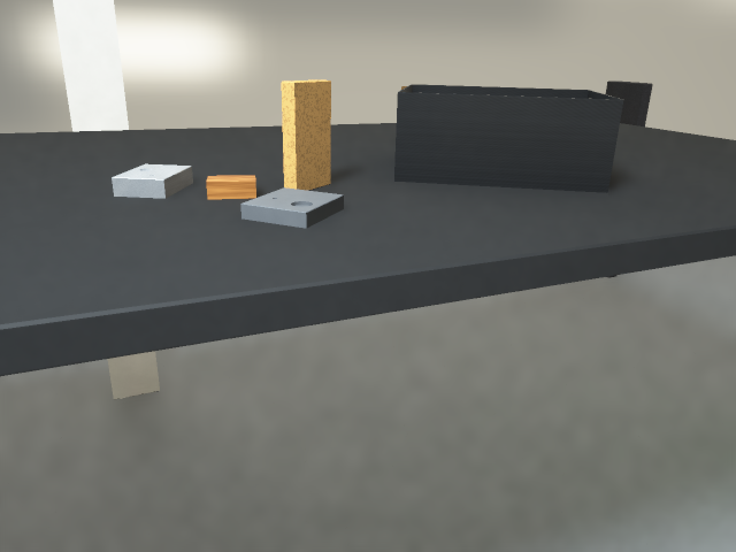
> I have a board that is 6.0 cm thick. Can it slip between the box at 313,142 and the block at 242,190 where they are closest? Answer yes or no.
No.
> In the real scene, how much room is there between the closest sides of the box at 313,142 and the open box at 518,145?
7.5 cm.
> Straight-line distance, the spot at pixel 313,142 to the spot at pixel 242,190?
9.2 cm.
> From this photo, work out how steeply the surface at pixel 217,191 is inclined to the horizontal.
90 degrees.
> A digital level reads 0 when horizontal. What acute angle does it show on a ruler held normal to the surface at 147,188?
0 degrees.
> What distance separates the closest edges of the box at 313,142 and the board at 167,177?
10.6 cm.
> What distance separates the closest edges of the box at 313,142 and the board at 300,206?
3.2 cm.
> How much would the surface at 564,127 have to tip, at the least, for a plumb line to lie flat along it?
0 degrees.
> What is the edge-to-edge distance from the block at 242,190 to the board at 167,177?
3.2 cm.
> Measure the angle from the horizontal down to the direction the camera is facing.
21 degrees.
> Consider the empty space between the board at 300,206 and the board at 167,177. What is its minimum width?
10.6 cm.
